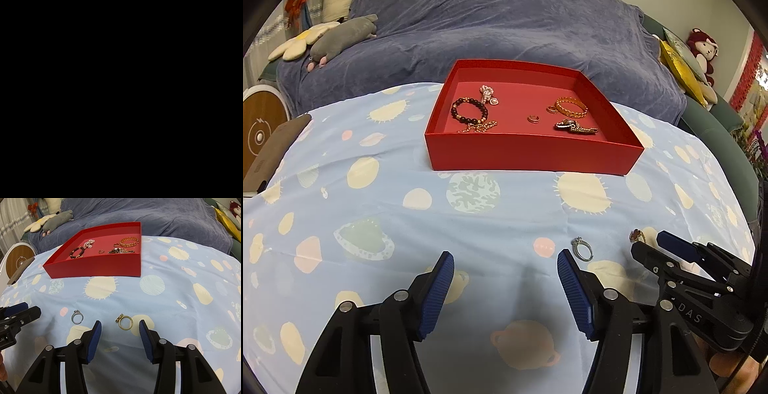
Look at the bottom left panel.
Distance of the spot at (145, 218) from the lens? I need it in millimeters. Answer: 563
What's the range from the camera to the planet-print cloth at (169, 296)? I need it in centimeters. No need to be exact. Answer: 15
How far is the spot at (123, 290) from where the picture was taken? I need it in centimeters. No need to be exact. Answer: 17
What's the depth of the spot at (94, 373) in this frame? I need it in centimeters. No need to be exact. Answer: 10
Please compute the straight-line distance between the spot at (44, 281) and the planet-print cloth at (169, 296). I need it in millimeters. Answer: 315
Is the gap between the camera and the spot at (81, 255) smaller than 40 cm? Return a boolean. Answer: true
